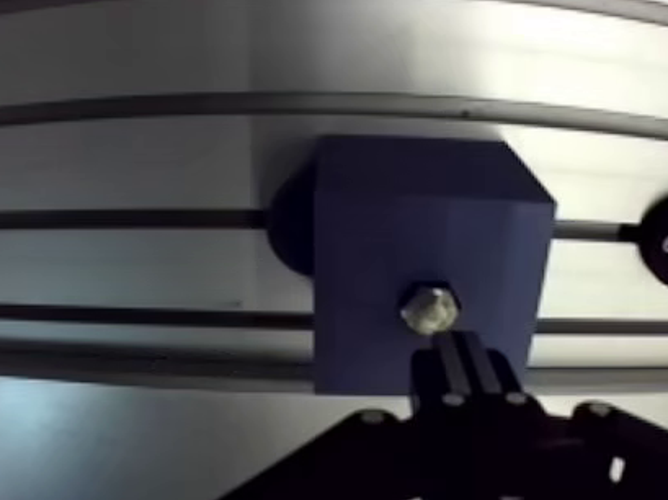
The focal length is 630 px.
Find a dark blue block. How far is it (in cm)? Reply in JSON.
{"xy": [433, 206], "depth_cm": 18.5}
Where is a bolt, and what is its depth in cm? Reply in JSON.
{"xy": [430, 308], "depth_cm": 19.5}
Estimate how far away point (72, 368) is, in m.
0.294
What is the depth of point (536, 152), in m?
0.245
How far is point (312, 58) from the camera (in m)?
0.228
